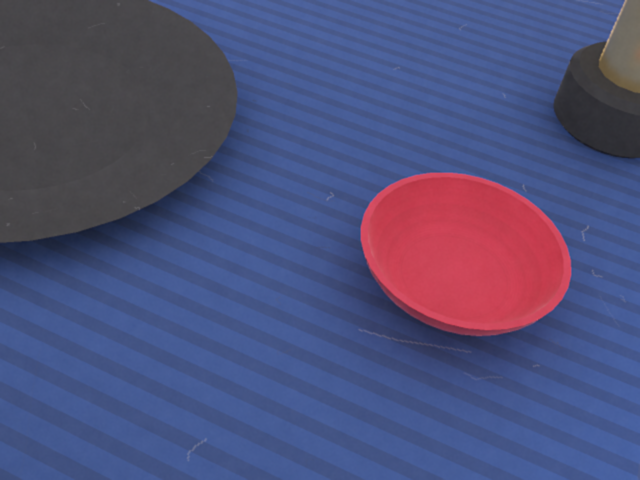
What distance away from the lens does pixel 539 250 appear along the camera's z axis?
329mm

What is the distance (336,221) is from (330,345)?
0.233ft

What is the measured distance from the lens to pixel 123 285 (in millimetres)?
311

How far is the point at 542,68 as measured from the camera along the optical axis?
460 millimetres

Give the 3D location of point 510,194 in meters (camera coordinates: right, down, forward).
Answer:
(0.087, -0.021, 0.339)

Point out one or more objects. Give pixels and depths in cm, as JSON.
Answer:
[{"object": "bowl", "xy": [464, 253], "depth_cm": 33.9}]

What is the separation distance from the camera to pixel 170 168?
342 mm

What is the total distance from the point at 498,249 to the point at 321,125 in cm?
11.9

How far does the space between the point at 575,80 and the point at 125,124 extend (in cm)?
23.8

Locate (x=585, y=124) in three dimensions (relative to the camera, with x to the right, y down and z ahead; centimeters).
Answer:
(14.3, -6.2, 40.0)

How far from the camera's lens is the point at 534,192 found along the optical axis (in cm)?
37.9

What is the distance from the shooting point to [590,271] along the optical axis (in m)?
0.345

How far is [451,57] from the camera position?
0.458 meters

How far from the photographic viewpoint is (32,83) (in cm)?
39.1

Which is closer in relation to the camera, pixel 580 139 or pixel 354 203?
pixel 354 203

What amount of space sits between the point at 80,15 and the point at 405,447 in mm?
306

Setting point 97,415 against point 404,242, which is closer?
point 97,415

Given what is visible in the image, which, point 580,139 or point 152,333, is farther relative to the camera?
point 580,139
